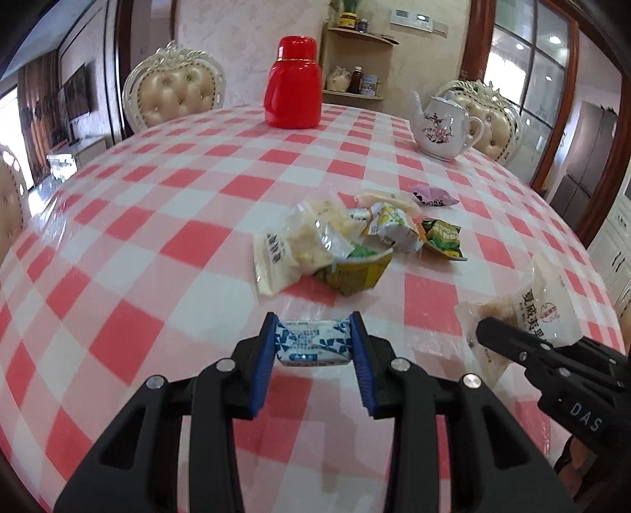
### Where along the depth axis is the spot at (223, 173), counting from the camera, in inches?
Around 12.5 inches.

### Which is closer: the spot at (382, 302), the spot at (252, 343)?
The spot at (252, 343).

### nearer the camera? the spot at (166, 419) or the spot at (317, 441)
The spot at (166, 419).

